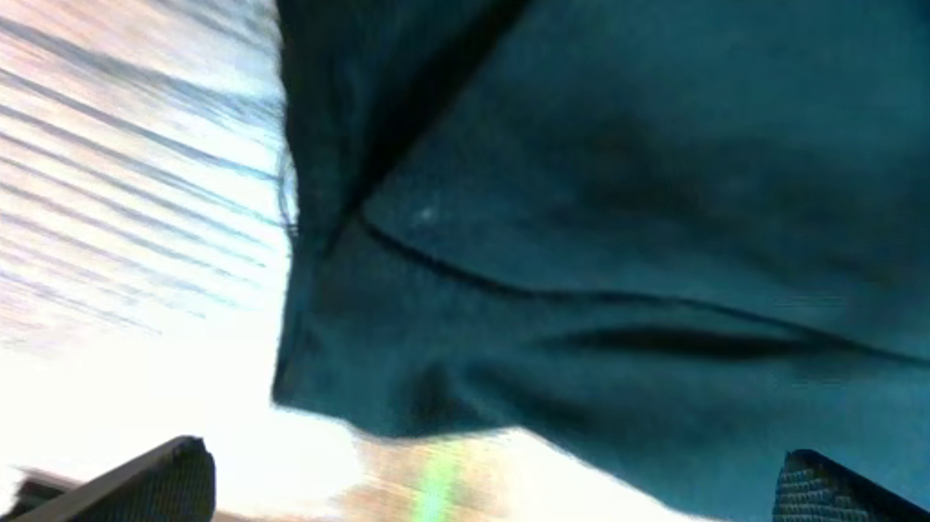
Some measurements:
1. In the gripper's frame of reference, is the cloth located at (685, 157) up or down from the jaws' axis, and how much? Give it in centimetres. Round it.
Up by 5 centimetres.
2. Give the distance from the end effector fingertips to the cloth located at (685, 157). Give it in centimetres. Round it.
6 centimetres.
